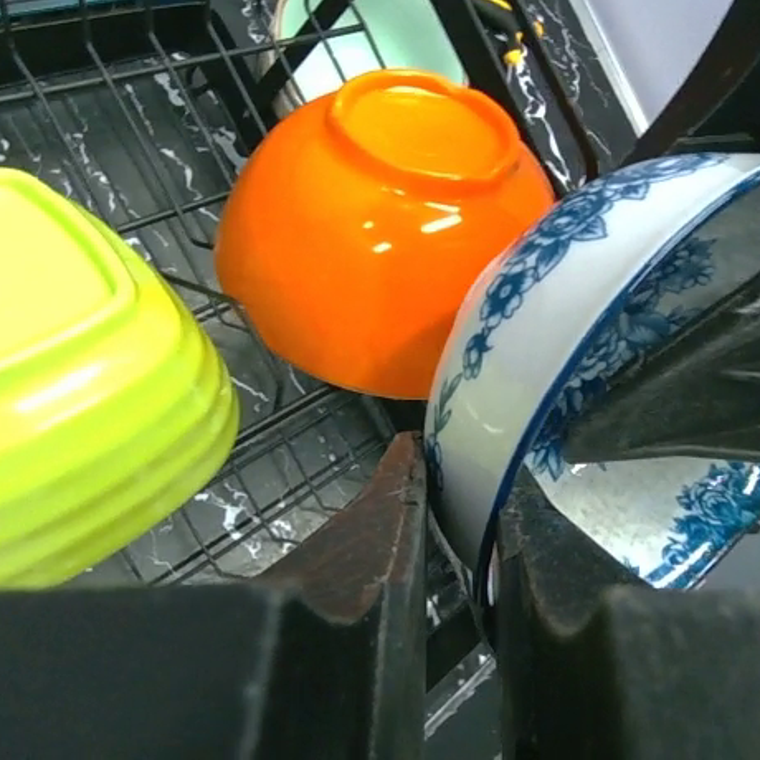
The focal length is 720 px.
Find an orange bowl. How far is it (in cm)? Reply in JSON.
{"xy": [392, 189], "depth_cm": 19.1}
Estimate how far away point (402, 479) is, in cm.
11.6
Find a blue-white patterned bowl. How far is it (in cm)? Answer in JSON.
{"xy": [665, 235], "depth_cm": 10.9}
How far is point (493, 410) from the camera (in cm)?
11.7
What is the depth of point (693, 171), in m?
0.122
